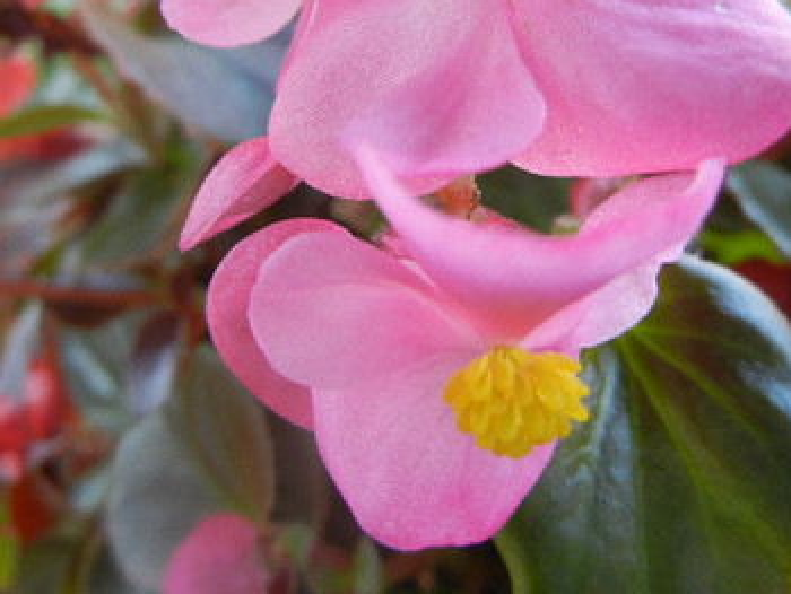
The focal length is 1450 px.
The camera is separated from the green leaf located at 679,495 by eleven centimetres.
